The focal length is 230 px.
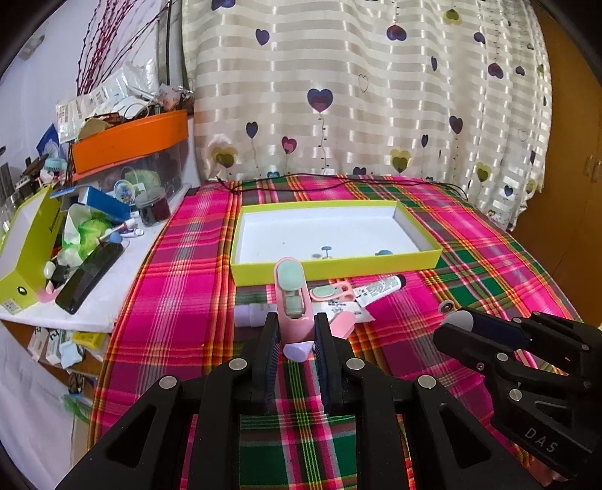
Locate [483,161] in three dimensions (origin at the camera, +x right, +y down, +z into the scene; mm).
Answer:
(674, -353, 594)

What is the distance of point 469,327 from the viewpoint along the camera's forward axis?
0.378 feet

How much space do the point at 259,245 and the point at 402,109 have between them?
1.894 ft

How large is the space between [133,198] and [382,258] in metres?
0.524

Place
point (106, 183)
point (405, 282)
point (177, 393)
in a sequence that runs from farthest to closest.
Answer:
1. point (106, 183)
2. point (405, 282)
3. point (177, 393)

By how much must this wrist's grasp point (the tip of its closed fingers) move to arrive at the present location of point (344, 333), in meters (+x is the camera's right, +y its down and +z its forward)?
(0.041, 0.033, 0.069)

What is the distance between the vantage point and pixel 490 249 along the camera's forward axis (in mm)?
341

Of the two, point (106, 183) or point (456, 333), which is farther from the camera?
point (106, 183)

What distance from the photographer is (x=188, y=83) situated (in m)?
0.433

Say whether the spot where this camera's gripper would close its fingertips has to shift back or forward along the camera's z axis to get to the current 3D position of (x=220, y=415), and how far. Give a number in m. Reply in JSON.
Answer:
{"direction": "back", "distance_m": 0.076}

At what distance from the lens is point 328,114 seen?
0.512 m

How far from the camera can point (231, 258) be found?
267mm

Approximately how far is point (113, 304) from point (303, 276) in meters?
0.291

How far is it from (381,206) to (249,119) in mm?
387

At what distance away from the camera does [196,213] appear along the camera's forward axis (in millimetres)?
435

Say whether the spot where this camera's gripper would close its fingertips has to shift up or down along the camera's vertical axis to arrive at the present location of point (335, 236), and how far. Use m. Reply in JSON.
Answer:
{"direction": "up", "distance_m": 0.069}

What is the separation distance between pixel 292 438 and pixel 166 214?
1.497 ft

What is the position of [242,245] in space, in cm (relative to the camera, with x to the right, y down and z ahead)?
(-8.4, -2.0, 34.1)

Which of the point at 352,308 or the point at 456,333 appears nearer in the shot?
the point at 456,333

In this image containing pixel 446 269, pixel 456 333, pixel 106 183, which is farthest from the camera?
pixel 106 183

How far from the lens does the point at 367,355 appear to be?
0.204 meters

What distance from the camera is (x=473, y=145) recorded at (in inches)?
21.58

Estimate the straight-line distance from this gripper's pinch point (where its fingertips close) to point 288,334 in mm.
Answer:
19

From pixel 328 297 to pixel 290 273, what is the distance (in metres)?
0.117

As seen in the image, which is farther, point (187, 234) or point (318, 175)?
point (318, 175)

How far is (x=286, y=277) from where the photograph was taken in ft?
0.432

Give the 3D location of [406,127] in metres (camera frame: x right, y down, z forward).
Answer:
(0.319, -0.389, 0.555)
